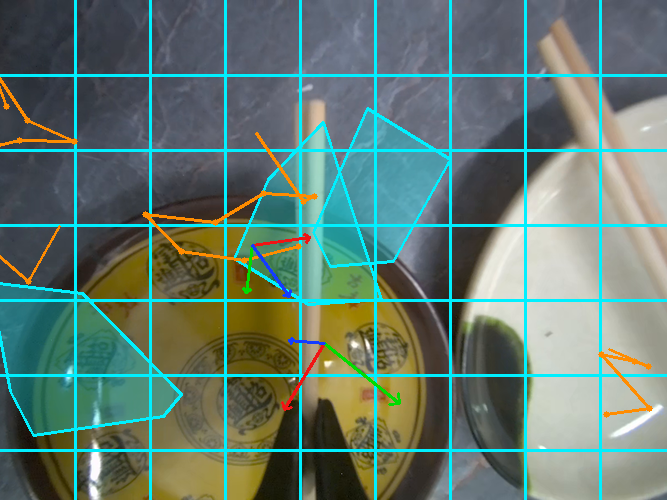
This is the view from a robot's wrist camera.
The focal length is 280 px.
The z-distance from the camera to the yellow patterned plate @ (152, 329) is 9.4 cm.
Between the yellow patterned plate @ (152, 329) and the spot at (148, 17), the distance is 9.5 cm.
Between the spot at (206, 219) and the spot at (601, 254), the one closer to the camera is the spot at (206, 219).
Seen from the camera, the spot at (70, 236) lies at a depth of 8.8 cm.
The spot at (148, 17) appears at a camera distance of 8.2 cm.
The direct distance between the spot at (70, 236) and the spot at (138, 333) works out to 3.9 cm.
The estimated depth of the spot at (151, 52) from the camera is 8.4 cm.
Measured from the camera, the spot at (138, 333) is 9.2 cm away.
